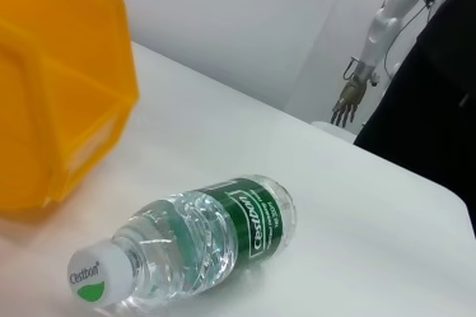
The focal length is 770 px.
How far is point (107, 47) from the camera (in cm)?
52.4
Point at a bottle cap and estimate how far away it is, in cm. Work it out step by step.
Location: (99, 269)
Edge pixels: (71, 286), (130, 264)
Apparent size = sqrt((130 - 71)^2 + (286 - 264)^2) = 63 px
Physical size ≈ 3.2 cm
Depth = focal length * physical size / apparent size = 770 * 3.2 / 63 = 39.1 cm
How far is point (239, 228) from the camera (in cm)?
46.4
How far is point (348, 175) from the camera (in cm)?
75.8
